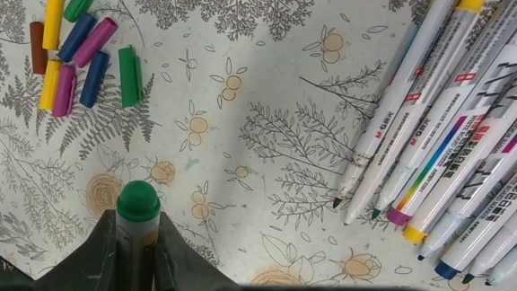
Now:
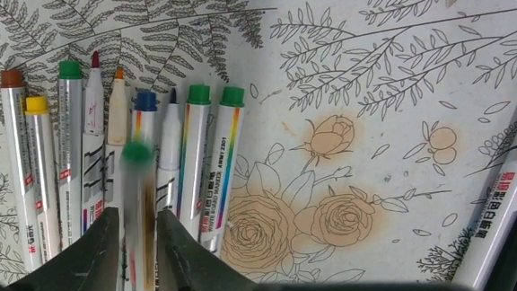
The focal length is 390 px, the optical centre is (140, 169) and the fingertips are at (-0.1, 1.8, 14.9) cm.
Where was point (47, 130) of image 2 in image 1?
[469, 30]
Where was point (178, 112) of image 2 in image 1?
out of view
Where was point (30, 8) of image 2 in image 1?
out of view
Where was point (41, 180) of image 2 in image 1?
[433, 75]
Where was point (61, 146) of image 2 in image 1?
[479, 49]
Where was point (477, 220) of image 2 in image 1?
out of view
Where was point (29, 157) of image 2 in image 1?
[432, 50]
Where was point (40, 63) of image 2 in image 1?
out of view
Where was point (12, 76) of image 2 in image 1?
out of view
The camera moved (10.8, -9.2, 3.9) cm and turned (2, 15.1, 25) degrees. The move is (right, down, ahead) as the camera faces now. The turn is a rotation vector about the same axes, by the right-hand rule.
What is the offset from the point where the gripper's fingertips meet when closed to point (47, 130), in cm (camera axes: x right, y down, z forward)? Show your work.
Match in image 1: (469, 30)
Lens distortion: small
Without the rotation = (469, 30) rotated by (-2, -15.1, -25) degrees = (253, -24)
Disparity in x = 253 - 47 = 206 px
Pixels from centre = 253 - 140 = 113 px
Depth = (focal length × move right - pixels from centre × move ahead) / disparity = (390 × 10.8 - 113 × 3.9) / 206 = (4212 - 440.7) / 206 = 3771.3 / 206 = 18.3 cm
Right of the camera = (x - centre x) × depth / focal length = (47 - 140) × 18.3 / 390 = -4.4 cm
Down from the camera = (y - centre y) × depth / focal length = (130 - 169) × 18.3 / 390 = -1.8 cm
Offset = (right, down, depth) - fingertips = (-4.4, -1.8, 18.3) - (-0.1, 1.8, 14.9) = (-4.3, -3.6, 3.4) cm
Would the fingertips close on that exact spot? no
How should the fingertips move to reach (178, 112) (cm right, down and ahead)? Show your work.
Match in image 1: out of view, so can't triangulate
Estimated depth ≈ 16.6 cm
Right of the camera = (x - centre x) × depth / focal length = (178 - 140) × 16.6 / 390 = 1.6 cm
Down from the camera = (y - centre y) × depth / focal length = (112 - 169) × 16.6 / 390 = -2.4 cm
Offset = (right, down, depth) - fingertips = (1.6, -2.4, 16.6) - (-0.1, 1.8, 14.9) = (1.7, -4.2, 1.7) cm
Would the fingertips close on that exact spot? no
